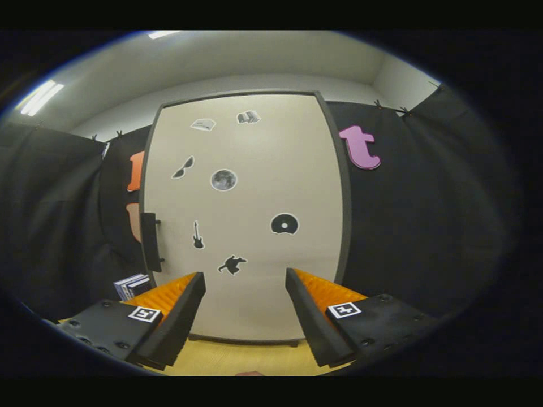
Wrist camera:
Distance of the closed cabinet door at x=244, y=215 from the lens, in millimetres?
277 millimetres
Find the distance between the spot at pixel x=184, y=199 and the camera. (Unit: millimetres)
269 millimetres
What distance is the spot at pixel x=321, y=244 from the camera at, in millimetres?
283 millimetres
Is the spot at pixel x=280, y=180 less than 670 millimetres from the camera?
Yes
